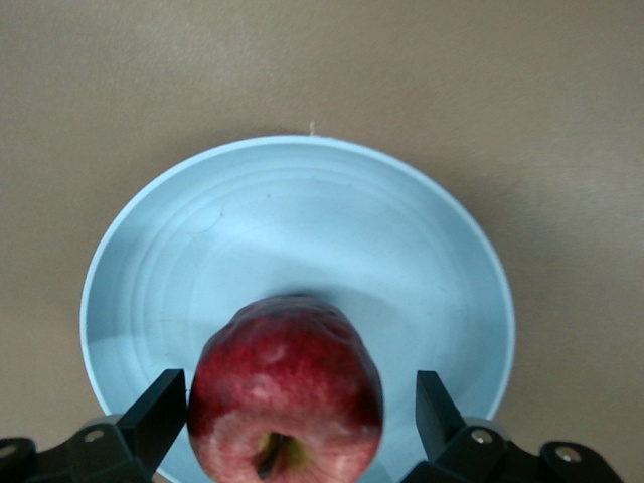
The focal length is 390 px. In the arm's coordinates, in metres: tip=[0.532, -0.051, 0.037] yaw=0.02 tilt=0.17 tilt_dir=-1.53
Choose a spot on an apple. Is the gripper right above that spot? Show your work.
Apple: at (285, 405)
Going straight down, the gripper lands at: (300, 393)
Error right in the picture ~ 0.000 m
Error up in the picture ~ 0.026 m (measured parallel to the ground, though from here the point appears below the landing spot)
Picture right, in the arm's axes = (cos(yaw), sin(yaw)) = (cos(0.02), sin(0.02)) = (1.000, 0.020)
Picture up, in the arm's axes = (-sin(yaw), cos(yaw)) = (-0.020, 1.000)
Move = error right * picture right + error up * picture up = 0.000 * (1.000, 0.020) + 0.026 * (-0.020, 1.000) = (-0.001, 0.026) m
Goal = tip + move = (0.532, -0.051) + (-0.001, 0.026) = (0.531, -0.025) m
Distance to move = sqrt((-0.001)**2 + 0.026**2) = 0.026 m
Lined up (within 0.02 m)? 0.026 >= 0.02, so no
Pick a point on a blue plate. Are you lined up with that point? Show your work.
Blue plate: at (327, 218)
Going straight down, the gripper lands at: (300, 393)
Error right in the picture ~ 0.013 m
Error up in the picture ~ 0.068 m
Picture right, in the arm's axes = (cos(yaw), sin(yaw)) = (cos(0.02), sin(0.02)) = (1.000, 0.020)
Picture up, in the arm's axes = (-sin(yaw), cos(yaw)) = (-0.020, 1.000)
Move = error right * picture right + error up * picture up = 0.013 * (1.000, 0.020) + 0.068 * (-0.020, 1.000) = (0.012, 0.068) m
Goal = tip + move = (0.532, -0.051) + (0.012, 0.068) = (0.544, 0.017) m
Distance to move = sqrt(0.012**2 + 0.068**2) = 0.069 m
Lined up (within 0.02 m)? 0.069 >= 0.02, so no
